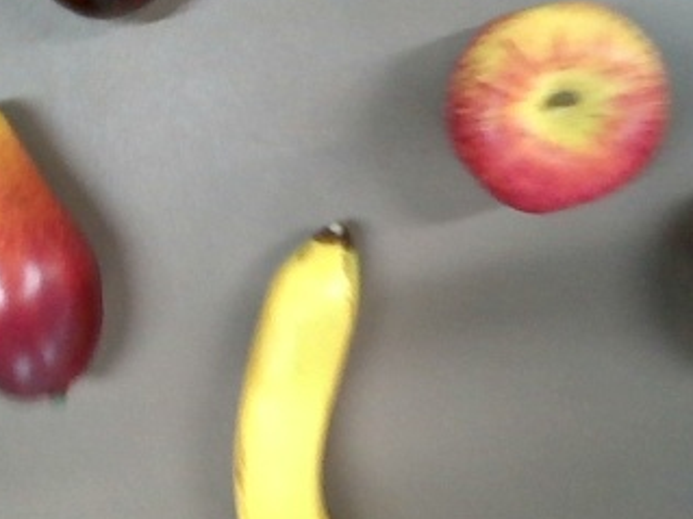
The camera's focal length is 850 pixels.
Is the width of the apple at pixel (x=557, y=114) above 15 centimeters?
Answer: No.
